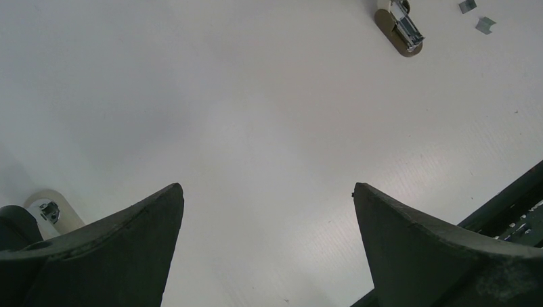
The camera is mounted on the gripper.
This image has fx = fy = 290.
A string stretched from point (151, 29) to point (315, 264) would measure 11.9 inches.
Measured in 3D, the distance from point (488, 43) to point (519, 72) is 2.1 inches.
In the comparison between point (508, 40) and point (151, 29), the closer to the camera is point (151, 29).
The camera sees point (315, 264) at a depth of 12.6 inches.
Point (519, 72) lies at roughly 13.8 inches from the camera.
From the lens, point (470, 180) is about 13.5 inches away.
